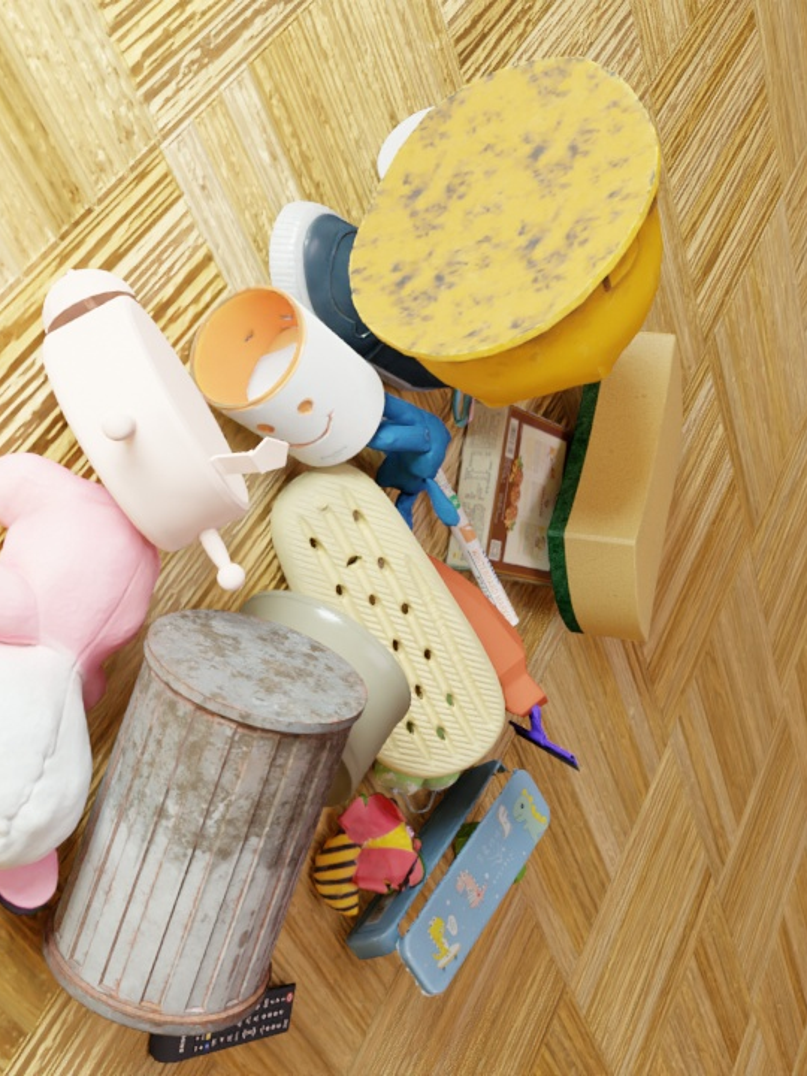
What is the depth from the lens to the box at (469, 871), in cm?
111.2
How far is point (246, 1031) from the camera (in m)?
0.93
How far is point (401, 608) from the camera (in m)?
0.95
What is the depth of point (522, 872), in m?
1.19
